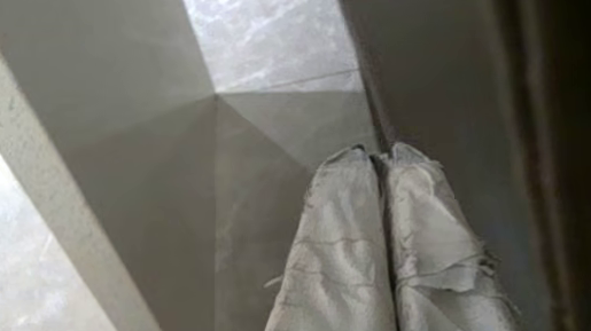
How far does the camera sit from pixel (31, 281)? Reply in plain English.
From where the picture was taken, pixel (31, 281) is about 100.8 cm away.
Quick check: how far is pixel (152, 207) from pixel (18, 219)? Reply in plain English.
A string stretched from pixel (152, 207) to pixel (18, 219) would measure 42.6 cm.
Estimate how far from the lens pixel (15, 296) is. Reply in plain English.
The distance from the camera to pixel (15, 296) is 100.0 cm.
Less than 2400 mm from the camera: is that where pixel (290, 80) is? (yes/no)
Yes.
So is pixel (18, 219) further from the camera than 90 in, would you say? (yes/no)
No.
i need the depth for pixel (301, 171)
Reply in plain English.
Pixel (301, 171) sits 103.0 cm from the camera.
